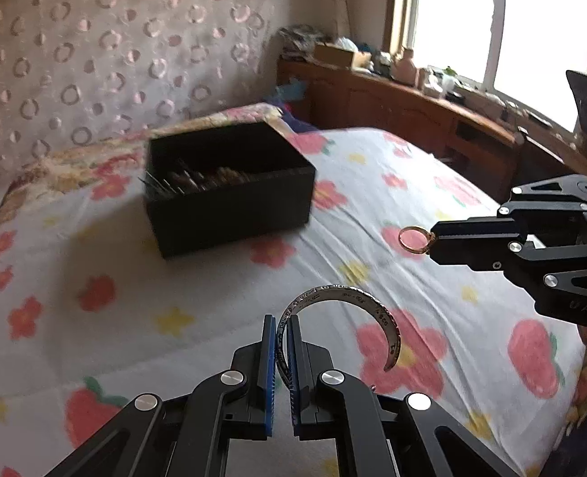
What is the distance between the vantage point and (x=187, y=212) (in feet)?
0.591

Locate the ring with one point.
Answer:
(412, 239)

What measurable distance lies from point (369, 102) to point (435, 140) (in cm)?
47.0

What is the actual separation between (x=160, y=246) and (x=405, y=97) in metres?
1.462

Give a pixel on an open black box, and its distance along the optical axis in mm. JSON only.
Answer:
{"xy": [228, 191], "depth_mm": 185}

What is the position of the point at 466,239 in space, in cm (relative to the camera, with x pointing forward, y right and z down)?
(12.4, 9.0, -0.1)

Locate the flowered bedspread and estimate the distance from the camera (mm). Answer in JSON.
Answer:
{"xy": [191, 308], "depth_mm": 170}

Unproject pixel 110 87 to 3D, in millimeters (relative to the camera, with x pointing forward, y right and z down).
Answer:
(1356, -1202, -1042)

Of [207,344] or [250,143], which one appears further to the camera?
[250,143]

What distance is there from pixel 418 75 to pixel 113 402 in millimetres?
1845

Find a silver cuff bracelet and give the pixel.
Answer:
[355, 299]

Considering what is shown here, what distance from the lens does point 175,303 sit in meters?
0.172

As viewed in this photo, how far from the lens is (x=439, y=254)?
0.137 meters

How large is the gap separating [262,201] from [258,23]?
84.94 inches

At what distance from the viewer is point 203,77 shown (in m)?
1.706

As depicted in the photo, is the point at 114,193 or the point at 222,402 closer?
the point at 222,402

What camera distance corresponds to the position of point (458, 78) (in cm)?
132.2

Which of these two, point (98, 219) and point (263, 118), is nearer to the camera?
point (98, 219)

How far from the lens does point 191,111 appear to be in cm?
184.0

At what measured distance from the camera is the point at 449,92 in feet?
4.136

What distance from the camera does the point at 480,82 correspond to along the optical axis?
1.223 meters
